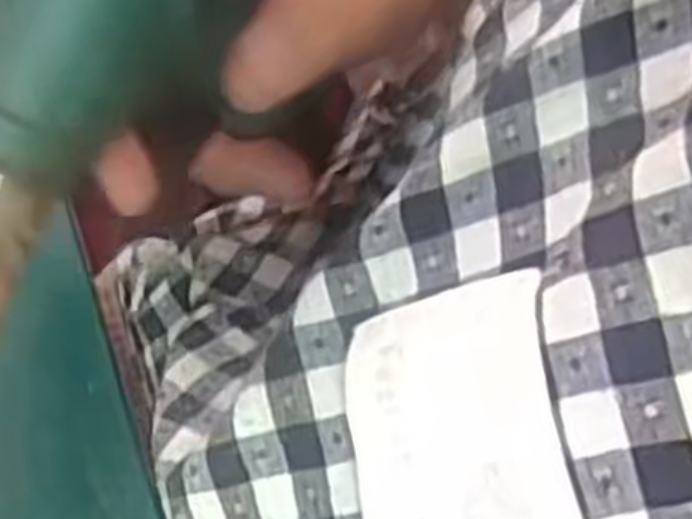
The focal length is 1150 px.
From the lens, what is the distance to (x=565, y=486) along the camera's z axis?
0.195m

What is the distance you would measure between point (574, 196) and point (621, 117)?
15mm

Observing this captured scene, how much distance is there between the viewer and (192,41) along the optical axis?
0.217 meters

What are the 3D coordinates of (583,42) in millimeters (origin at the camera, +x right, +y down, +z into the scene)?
(39, -37, 210)

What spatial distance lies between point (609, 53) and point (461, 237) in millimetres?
40

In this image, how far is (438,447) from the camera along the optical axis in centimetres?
20.7

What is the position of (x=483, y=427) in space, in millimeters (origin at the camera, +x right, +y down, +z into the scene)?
(21, 27, 203)

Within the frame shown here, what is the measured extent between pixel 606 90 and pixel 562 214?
0.023 meters

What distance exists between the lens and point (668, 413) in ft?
0.633

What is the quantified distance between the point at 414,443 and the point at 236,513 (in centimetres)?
4.9

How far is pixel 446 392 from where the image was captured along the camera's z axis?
0.208 metres

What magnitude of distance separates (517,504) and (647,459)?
0.068 feet

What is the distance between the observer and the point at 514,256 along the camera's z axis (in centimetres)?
21.3

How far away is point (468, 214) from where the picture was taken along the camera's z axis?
8.69 inches

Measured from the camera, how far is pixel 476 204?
22.0 centimetres

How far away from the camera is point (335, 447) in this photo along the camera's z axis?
23.0 cm

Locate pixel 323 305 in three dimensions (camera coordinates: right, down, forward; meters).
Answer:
(-0.005, 0.009, 0.231)
